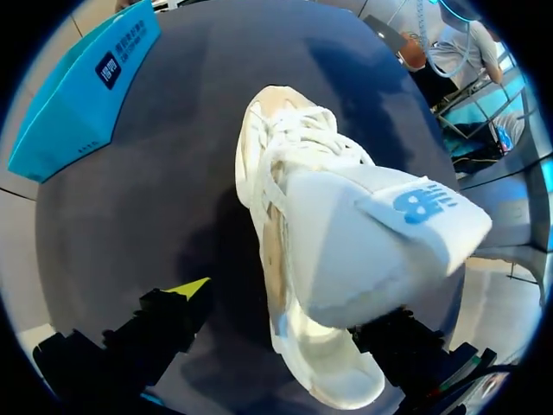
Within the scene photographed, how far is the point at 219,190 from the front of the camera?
0.185m

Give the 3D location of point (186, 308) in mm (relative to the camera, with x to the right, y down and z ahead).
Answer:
(-44, 48, 74)

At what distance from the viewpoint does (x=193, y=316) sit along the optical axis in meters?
0.082

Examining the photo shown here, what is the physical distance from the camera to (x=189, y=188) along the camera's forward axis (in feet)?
0.595

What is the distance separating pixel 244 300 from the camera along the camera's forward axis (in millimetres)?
172

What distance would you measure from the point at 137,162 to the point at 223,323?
21.7cm

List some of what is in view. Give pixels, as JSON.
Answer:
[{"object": "shoe", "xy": [285, 173]}, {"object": "raised tongue", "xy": [380, 234]}]

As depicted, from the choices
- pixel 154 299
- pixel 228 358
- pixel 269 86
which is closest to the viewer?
pixel 154 299

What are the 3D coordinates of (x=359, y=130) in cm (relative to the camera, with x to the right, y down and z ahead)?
(11.8, -11.2, 21.8)

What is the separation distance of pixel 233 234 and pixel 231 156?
0.086 m

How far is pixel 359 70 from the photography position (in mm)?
246

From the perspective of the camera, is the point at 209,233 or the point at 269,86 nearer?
the point at 209,233

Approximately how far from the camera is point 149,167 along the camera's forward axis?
17.8cm

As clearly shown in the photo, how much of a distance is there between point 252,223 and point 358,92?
0.268 metres

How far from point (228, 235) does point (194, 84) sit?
0.223 m

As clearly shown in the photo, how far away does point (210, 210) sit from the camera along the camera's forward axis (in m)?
0.181

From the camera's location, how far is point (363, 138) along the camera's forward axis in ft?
0.712
